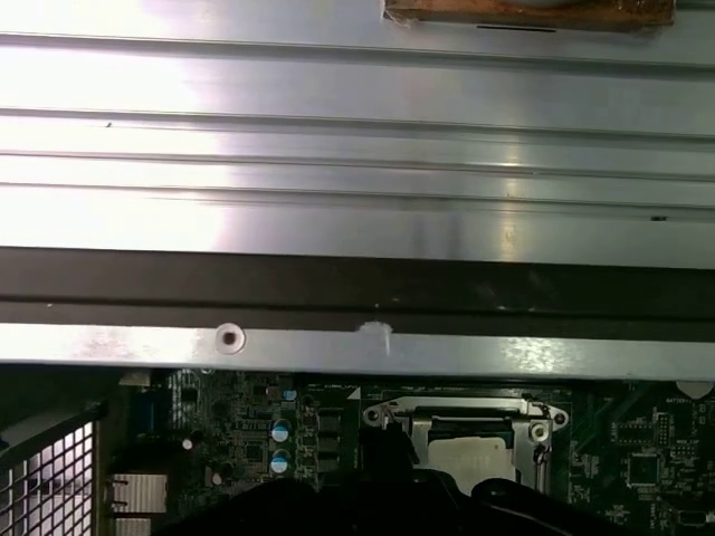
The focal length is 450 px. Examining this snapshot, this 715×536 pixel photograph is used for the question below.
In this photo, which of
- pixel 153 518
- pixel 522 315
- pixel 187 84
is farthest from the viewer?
pixel 187 84

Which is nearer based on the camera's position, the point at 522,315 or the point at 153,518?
the point at 522,315

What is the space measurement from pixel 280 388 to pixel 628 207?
22.1 centimetres

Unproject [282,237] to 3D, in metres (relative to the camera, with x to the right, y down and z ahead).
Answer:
(-0.041, -0.020, 0.251)

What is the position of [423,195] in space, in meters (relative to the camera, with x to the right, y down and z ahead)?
(0.039, -0.044, 0.252)

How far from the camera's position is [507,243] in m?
0.255

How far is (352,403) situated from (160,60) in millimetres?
210

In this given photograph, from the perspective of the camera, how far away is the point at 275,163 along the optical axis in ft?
0.816

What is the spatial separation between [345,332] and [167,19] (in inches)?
9.64

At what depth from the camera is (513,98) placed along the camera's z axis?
0.812ft

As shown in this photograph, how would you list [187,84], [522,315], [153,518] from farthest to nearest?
[187,84]
[153,518]
[522,315]

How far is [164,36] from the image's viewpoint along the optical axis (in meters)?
0.239

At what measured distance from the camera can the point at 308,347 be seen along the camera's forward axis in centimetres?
7.0

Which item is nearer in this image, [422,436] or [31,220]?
[422,436]

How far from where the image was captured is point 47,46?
23.7cm

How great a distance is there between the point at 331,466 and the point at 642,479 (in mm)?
159

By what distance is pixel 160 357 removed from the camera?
7.0 centimetres

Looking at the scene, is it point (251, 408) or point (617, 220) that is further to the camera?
point (617, 220)

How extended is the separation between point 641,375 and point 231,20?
0.836ft

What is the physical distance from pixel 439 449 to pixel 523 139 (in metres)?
0.174

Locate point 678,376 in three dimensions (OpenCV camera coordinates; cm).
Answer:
(5.3, 1.7, 7.1)

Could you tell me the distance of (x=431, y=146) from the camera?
0.817 ft

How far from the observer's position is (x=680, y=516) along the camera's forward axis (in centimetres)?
22.1
